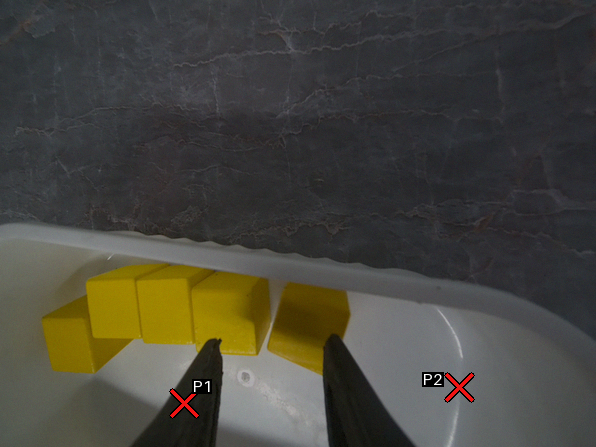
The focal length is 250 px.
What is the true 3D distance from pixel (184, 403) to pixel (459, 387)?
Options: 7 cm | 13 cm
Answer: 13 cm
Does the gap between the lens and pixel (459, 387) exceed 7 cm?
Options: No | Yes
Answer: Yes
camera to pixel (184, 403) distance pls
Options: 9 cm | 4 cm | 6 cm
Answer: 6 cm
